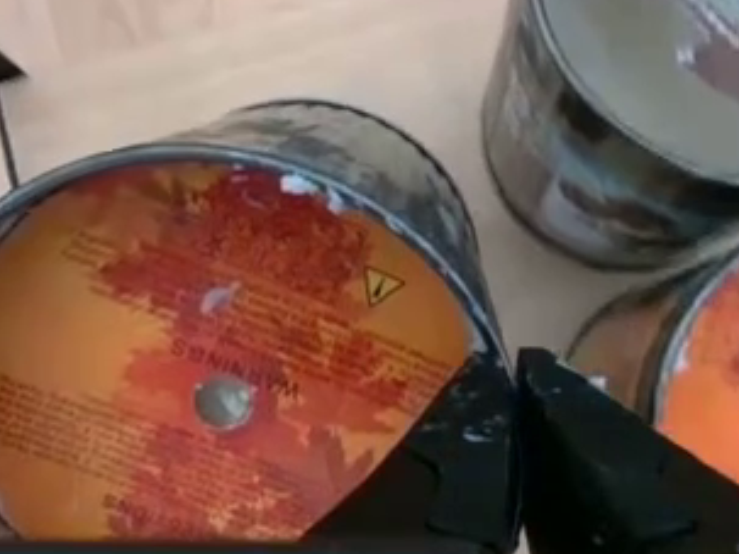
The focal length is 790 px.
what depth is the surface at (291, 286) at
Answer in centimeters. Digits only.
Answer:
11.8
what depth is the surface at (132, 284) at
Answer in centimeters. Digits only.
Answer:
11.7
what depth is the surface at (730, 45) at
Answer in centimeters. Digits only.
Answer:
12.1
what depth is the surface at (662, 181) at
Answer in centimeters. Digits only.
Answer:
12.6
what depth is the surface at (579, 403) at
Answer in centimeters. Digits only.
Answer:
8.4
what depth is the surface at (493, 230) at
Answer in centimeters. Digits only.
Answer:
20.8
